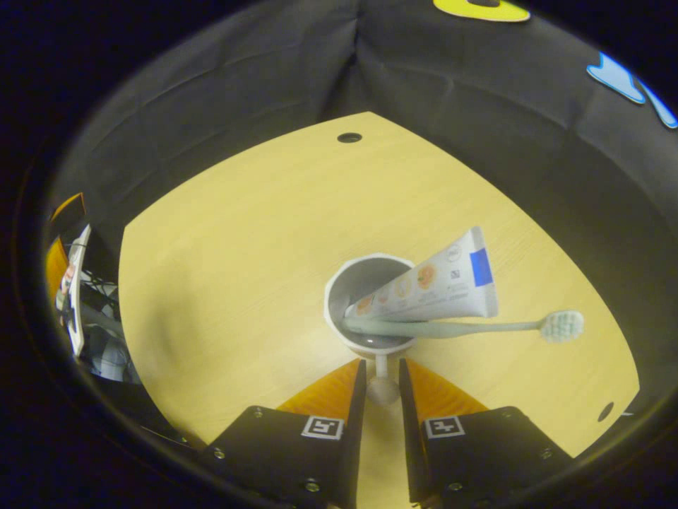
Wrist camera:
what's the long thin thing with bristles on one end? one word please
toothbrush
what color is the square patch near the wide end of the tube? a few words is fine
it's blue
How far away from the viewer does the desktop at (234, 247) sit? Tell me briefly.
340 millimetres, roughly.
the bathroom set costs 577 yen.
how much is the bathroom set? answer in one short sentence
the bathroom set costs 577 yen.
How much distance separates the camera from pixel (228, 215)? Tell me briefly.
Around 386 millimetres.
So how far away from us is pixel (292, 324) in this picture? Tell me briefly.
About 258 millimetres from the camera.
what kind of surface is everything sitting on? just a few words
a light wooden table
